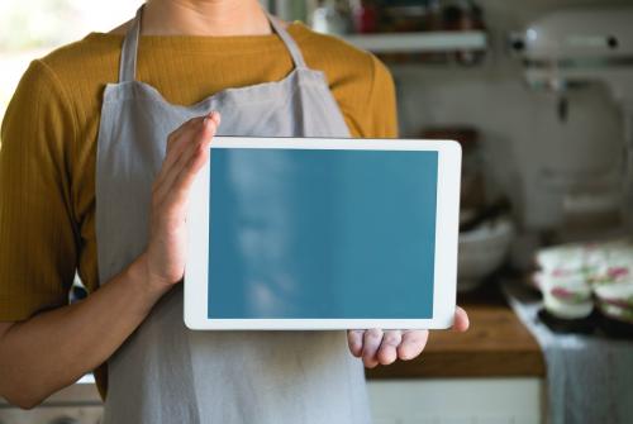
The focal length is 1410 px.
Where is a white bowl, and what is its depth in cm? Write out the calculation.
Position in the image: (482, 252)
Edges: (457, 290), (505, 218)
Apparent size = √((505 − 457)² + (290 − 218)²) = 87 px
Physical size ≈ 13.4 cm
Distance = focal length × physical size / apparent size = 1410 × 13.4 / 87 = 217.2 cm
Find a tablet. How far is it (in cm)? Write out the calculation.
Position in the image: (324, 236)
Edges: (190, 246), (456, 225)
Apparent size = √((456 − 190)² + (246 − 225)²) = 267 px
Physical size ≈ 23.0 cm
Distance = focal length × physical size / apparent size = 1410 × 23.0 / 267 = 121.5 cm
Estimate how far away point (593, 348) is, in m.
1.858
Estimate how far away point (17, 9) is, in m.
2.393
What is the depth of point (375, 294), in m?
1.221
